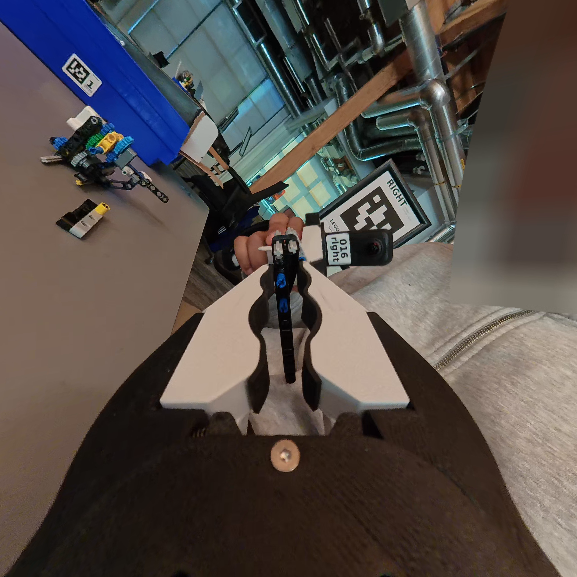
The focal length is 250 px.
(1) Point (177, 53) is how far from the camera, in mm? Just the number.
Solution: 4879
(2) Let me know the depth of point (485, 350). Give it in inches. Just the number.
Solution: 8.7
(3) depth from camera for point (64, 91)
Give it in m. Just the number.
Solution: 0.350
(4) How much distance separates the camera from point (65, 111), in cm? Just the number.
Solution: 31.2
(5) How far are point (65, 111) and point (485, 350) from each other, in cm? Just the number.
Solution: 54.5
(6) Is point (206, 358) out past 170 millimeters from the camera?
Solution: No
